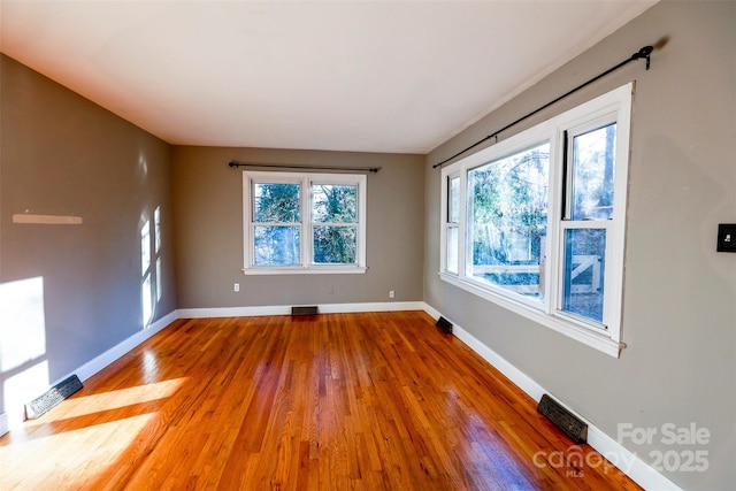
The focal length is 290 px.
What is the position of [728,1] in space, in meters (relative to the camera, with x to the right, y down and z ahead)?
(1.45, -0.98, 1.15)

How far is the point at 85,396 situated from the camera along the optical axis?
2.25 m

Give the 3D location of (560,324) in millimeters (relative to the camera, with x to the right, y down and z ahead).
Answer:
(1318, 543, 1961)

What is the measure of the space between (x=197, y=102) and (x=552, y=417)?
12.4ft

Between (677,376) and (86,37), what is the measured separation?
12.0 feet

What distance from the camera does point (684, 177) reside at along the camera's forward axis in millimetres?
1299

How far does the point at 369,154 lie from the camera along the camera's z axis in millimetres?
4355

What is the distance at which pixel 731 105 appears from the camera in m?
1.15

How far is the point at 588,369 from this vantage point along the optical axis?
1774 mm

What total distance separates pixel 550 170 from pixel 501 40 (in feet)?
3.03

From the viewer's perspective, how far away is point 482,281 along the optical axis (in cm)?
307

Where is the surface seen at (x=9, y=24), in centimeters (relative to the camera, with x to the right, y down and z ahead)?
(-199, -123, 160)

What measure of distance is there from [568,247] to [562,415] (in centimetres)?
111

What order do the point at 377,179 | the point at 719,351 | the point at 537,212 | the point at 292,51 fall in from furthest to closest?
the point at 377,179 → the point at 537,212 → the point at 292,51 → the point at 719,351

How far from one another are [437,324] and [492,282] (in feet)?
3.82

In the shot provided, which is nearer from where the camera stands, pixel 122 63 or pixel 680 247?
pixel 680 247

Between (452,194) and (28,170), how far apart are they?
154 inches

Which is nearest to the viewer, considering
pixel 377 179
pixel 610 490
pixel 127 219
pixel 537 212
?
pixel 610 490

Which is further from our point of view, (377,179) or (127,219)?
(377,179)

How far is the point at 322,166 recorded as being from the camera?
422cm

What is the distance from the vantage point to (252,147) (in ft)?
13.3

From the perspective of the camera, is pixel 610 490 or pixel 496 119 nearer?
pixel 610 490

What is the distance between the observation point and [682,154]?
1.30 meters
